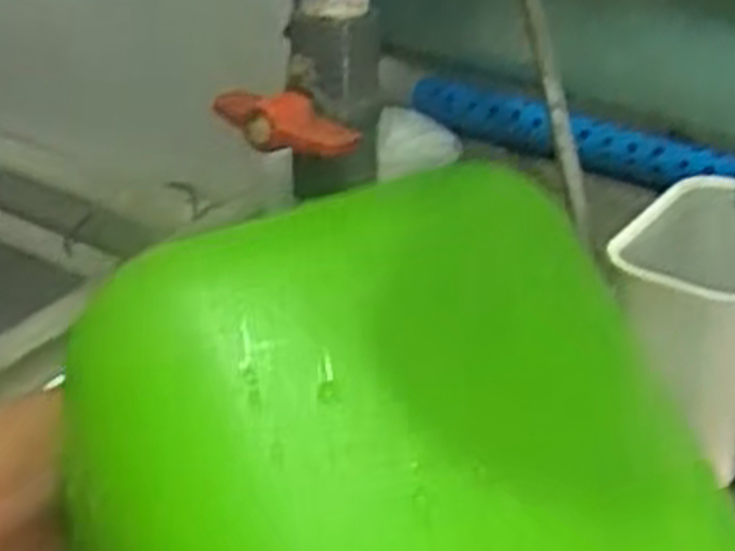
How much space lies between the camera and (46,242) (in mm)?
1135

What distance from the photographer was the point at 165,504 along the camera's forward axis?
336 millimetres

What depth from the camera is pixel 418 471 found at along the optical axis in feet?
1.043

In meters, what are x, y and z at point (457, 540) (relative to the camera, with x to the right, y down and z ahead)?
(0.023, 0.066, 0.312)

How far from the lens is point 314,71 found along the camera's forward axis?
0.632 metres

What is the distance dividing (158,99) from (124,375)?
2.257 ft

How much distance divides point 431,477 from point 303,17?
0.348 metres

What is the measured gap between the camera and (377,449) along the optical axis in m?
0.320

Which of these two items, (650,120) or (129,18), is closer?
(650,120)

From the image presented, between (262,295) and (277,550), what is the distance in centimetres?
6.8

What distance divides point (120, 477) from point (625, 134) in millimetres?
388

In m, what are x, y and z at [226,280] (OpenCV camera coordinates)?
(-0.038, 0.001, 0.336)

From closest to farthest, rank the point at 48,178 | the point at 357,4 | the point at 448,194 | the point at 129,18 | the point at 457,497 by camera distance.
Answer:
the point at 457,497
the point at 448,194
the point at 357,4
the point at 129,18
the point at 48,178

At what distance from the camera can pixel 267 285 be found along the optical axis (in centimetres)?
33.6

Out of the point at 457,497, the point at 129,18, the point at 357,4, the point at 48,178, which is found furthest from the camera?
the point at 48,178

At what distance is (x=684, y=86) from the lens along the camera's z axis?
68.1cm

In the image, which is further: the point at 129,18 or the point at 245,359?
the point at 129,18

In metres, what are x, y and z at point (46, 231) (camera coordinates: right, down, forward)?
(-0.287, -0.040, 1.118)

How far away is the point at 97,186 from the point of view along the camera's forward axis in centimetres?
106.1

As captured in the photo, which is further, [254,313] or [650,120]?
[650,120]

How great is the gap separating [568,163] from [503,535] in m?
0.288

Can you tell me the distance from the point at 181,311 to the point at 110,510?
61mm

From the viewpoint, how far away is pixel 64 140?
1054 millimetres
